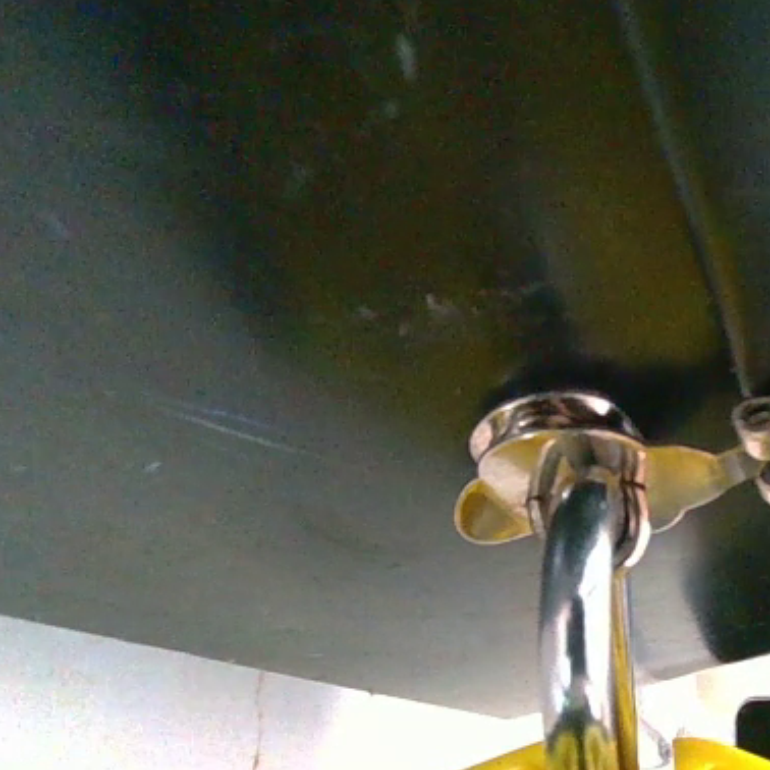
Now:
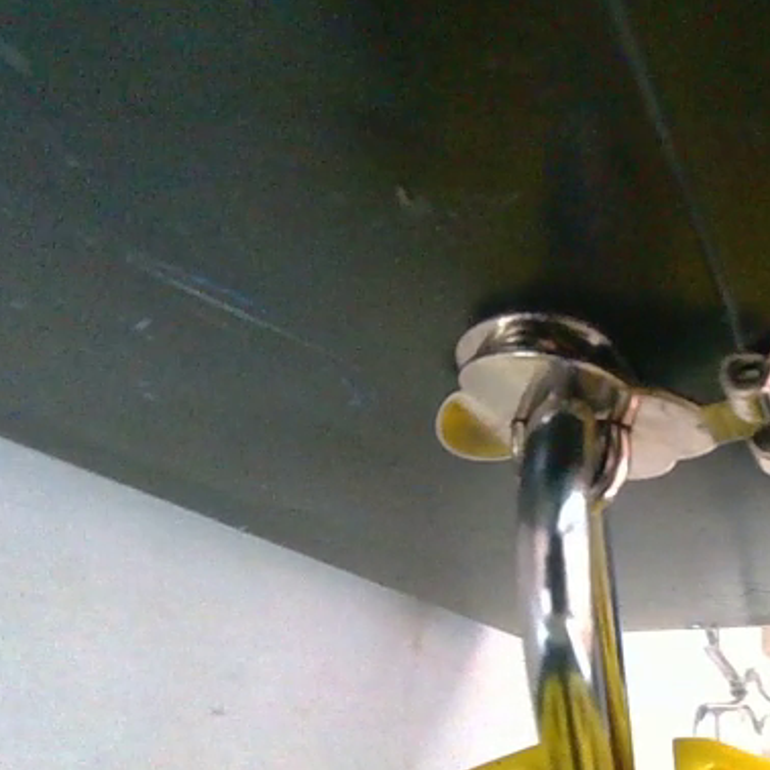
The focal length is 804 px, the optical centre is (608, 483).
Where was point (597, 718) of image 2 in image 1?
moved
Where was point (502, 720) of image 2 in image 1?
out of view
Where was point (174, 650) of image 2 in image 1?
out of view
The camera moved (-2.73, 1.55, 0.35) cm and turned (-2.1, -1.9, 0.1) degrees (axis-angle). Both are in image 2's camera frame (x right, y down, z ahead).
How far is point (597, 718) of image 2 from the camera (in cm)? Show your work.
In image 1: it moved, so can't triangulate
Depth ≈ 6.6 cm
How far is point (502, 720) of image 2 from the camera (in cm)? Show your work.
In image 1: out of view, so can't triangulate
Depth ≈ 19.7 cm
